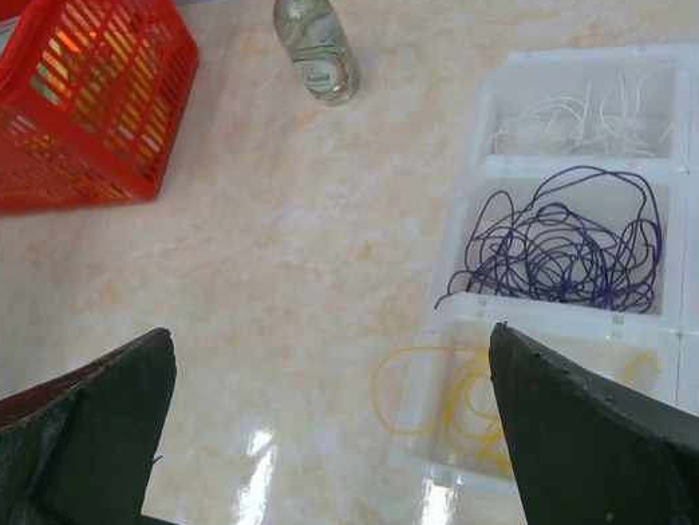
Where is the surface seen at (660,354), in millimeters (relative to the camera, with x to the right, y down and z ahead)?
(194, 57, 324)

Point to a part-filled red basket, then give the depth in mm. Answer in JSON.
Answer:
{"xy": [94, 89], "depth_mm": 546}

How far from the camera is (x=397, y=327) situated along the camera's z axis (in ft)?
1.56

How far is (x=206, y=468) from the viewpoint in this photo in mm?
481

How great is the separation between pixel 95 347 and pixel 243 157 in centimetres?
27.8

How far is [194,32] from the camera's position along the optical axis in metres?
0.79

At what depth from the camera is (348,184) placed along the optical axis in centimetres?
56.4

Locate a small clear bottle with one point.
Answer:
(314,34)

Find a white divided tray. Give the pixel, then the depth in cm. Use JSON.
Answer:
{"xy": [457, 227], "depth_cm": 45.1}

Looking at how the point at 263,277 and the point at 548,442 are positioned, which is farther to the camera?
the point at 263,277

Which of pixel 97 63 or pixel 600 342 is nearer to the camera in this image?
pixel 600 342

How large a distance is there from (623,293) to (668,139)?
12.1 centimetres

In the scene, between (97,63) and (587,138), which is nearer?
(587,138)

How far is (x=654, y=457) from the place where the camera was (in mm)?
73

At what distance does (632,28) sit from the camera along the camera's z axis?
529 millimetres

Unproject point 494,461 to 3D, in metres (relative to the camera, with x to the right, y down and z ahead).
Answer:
(0.111, 0.152, 0.398)

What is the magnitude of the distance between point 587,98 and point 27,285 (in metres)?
0.69

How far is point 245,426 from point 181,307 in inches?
6.28

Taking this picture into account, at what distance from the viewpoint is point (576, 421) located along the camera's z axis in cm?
9.6

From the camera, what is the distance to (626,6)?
54.1cm
